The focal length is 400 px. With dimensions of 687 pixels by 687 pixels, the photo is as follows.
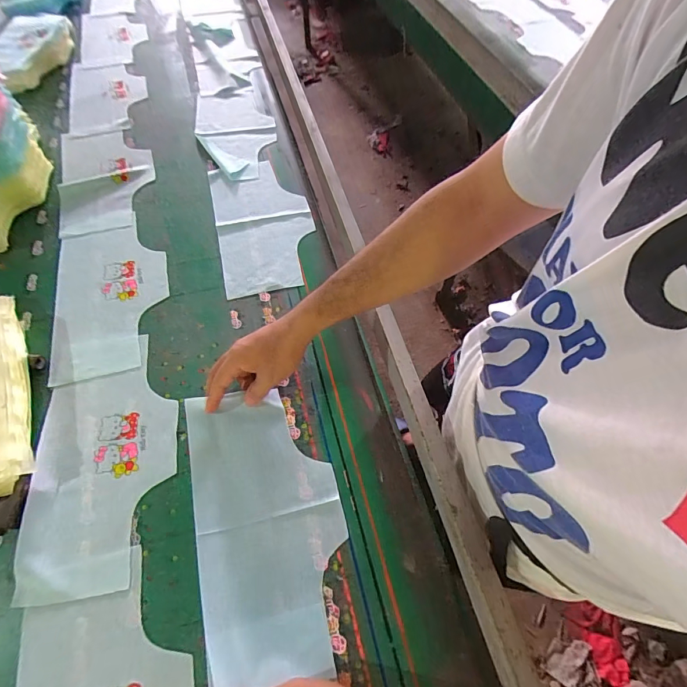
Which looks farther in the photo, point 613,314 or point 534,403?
point 534,403

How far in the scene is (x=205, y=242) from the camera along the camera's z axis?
2.266 ft

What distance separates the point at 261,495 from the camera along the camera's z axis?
47.5 centimetres

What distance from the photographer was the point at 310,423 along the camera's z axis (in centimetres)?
52.4

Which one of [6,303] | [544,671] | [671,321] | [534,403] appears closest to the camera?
[671,321]

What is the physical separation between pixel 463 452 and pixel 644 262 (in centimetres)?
35.2

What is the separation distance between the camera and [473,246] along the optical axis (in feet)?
1.36

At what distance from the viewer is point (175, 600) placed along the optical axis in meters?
0.42

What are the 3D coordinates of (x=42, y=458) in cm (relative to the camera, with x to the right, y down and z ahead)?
(-37.7, 14.5, 49.4)

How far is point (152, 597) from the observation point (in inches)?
16.67

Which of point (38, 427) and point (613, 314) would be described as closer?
point (613, 314)

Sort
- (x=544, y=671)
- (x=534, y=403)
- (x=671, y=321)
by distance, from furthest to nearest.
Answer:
(x=544, y=671) > (x=534, y=403) > (x=671, y=321)

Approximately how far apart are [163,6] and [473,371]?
1633mm

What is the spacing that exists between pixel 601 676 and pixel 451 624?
110.3 cm

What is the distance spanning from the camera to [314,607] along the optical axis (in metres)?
0.42

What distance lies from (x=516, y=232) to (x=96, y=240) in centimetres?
68.1

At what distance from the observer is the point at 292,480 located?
1.593ft

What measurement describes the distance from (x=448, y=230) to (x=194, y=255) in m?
0.46

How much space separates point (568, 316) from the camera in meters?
0.26

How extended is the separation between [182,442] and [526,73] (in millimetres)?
1131

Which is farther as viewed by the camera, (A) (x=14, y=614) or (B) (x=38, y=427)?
(B) (x=38, y=427)

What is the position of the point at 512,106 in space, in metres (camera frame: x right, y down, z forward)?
(0.404, -0.565, 0.962)

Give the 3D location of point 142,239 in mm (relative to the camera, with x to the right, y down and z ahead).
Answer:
(-353, -182, 699)
